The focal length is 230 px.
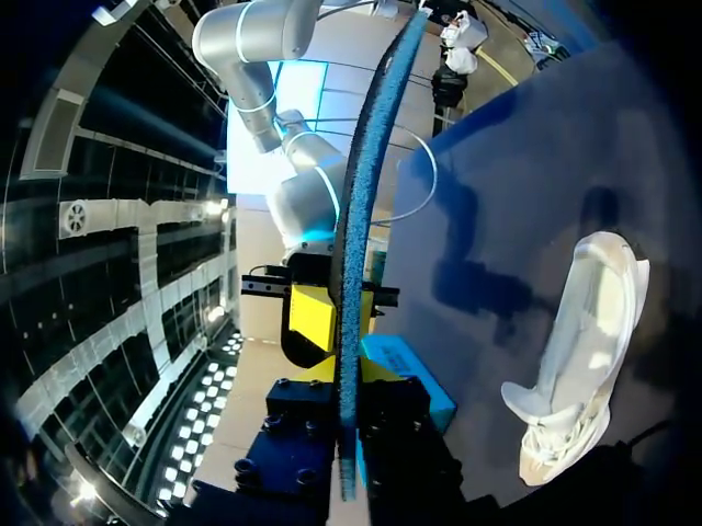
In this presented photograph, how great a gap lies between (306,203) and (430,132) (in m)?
2.218

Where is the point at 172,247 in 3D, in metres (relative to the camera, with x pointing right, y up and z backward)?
(-4.537, 0.552, -4.698)

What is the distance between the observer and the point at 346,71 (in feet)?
5.376

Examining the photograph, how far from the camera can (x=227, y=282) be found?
7148 millimetres

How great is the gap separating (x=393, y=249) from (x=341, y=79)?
6.257 ft

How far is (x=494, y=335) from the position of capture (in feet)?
1.069

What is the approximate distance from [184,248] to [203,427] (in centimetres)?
468.1

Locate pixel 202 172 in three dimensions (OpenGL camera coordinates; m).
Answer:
(-4.185, 2.741, -5.247)

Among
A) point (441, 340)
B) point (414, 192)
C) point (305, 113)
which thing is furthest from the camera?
point (305, 113)

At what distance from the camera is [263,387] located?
2141mm

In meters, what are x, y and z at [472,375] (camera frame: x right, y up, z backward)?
(0.231, -0.200, -0.358)

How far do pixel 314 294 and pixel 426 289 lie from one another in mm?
538

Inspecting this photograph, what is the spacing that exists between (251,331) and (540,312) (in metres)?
2.853

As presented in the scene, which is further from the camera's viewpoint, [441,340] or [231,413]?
[231,413]

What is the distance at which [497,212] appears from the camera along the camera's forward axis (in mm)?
350

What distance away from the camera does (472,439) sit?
0.962 ft

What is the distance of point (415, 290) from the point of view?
0.673m

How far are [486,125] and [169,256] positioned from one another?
6.468 meters

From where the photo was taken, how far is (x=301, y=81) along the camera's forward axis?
1.134 metres

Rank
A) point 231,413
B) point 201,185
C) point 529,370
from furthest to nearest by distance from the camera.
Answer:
point 201,185
point 231,413
point 529,370

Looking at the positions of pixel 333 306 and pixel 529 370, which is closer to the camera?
pixel 333 306

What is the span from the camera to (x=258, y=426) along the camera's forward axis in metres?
1.697
